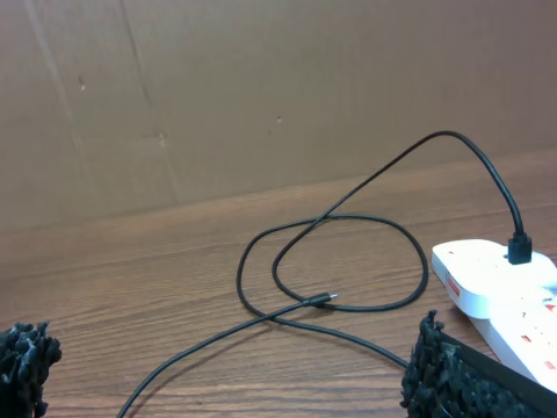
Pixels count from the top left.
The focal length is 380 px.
Is the target, the black plug at pixel (520, 243), left or right of where the fingers are?
Right.
What forward distance along the approach axis separates the fingertips from the black plug at pixel (520, 243)? I need it in centimetres.
About 16.6 centimetres.
